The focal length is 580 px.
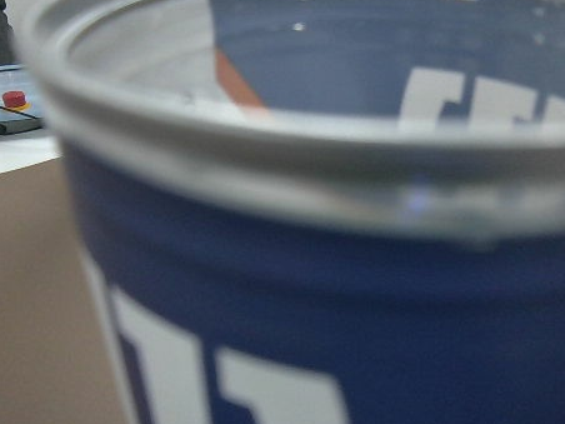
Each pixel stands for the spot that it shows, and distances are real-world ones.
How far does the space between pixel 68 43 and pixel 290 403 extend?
11.9 centimetres

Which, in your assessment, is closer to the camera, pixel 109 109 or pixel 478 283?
pixel 478 283

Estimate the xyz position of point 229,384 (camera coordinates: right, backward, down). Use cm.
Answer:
(-0.9, -10.1, 3.0)

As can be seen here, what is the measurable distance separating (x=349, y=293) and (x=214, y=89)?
9.5 centimetres

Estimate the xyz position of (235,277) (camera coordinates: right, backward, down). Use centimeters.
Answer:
(-0.8, -9.9, 1.1)

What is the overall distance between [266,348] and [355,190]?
3.1cm

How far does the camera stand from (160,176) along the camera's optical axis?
11.0 cm

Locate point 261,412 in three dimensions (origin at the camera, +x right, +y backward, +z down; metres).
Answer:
(-0.004, -0.098, 0.034)

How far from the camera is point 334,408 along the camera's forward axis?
0.094 meters

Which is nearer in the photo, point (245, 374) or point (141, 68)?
point (245, 374)

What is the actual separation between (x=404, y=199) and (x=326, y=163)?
0.051 feet

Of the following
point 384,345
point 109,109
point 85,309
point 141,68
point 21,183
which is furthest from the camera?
point 21,183

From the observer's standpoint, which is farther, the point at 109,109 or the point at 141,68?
the point at 141,68

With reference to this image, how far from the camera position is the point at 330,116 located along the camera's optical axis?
0.578 ft

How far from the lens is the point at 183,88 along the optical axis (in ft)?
0.543

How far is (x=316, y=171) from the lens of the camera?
0.342ft

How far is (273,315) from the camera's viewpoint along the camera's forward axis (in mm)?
95

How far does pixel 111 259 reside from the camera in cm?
12.8

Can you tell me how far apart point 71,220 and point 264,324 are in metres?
0.359

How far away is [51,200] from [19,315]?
133mm

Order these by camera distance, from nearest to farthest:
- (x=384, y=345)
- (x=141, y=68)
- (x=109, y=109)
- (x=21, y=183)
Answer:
(x=384, y=345)
(x=109, y=109)
(x=141, y=68)
(x=21, y=183)

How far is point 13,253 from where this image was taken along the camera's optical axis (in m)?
0.390

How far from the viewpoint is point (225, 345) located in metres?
0.100
